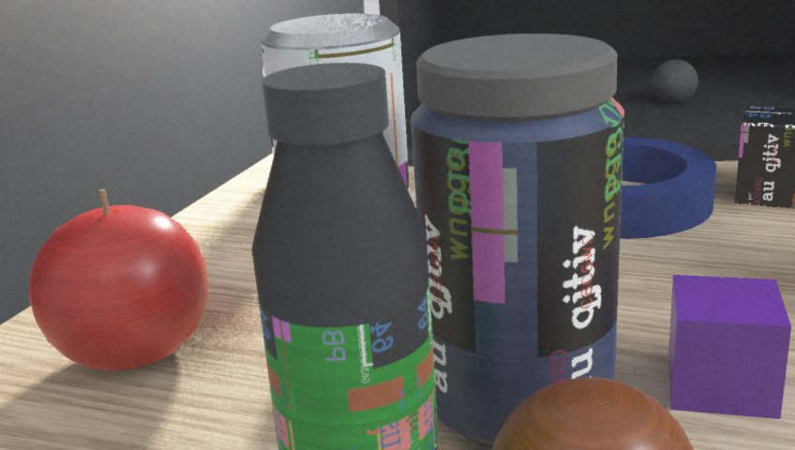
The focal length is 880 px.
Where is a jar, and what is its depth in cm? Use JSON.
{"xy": [517, 217], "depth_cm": 26.1}
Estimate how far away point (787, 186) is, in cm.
48.0
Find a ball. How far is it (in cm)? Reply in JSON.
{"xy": [675, 82], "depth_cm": 63.8}
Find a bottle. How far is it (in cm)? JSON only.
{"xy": [342, 270], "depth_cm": 20.8}
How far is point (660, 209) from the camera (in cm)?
45.5
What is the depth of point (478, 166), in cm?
25.8
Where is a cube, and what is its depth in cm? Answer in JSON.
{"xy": [727, 346], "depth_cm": 30.1}
